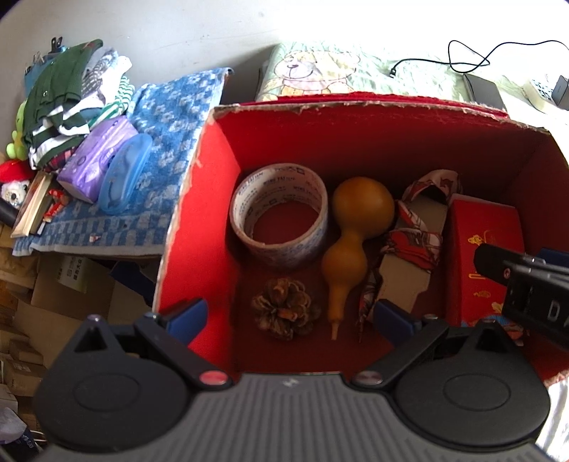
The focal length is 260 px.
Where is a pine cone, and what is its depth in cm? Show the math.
Position in the image: (285, 311)
Edge pixels: (259, 327), (307, 294)
Apparent size = √((307 − 259)² + (327 − 294)²) = 58 px
Real size ≈ 4.6 cm
Depth = focal length × real size / apparent size = 260 × 4.6 / 58 = 20.6 cm
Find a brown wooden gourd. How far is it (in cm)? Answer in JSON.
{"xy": [362, 204], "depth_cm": 21.4}
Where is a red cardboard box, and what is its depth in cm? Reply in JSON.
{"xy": [510, 162], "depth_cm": 18.3}
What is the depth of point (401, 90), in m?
0.349
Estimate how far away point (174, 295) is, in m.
0.131
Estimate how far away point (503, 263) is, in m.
0.101
